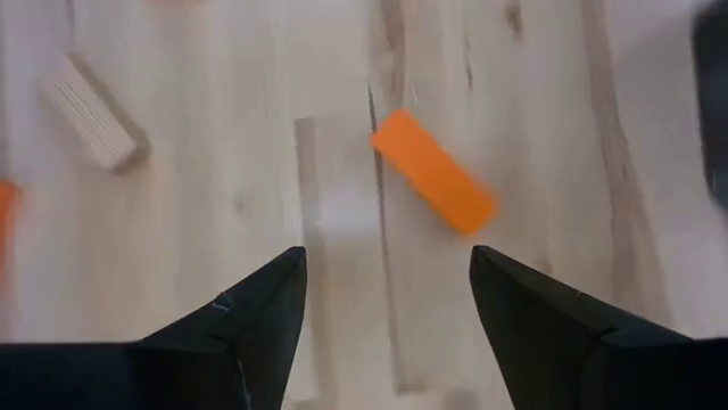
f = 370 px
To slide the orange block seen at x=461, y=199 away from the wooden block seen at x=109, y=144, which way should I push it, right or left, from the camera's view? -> right
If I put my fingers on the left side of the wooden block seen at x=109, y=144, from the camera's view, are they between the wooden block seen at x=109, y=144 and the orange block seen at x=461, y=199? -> no
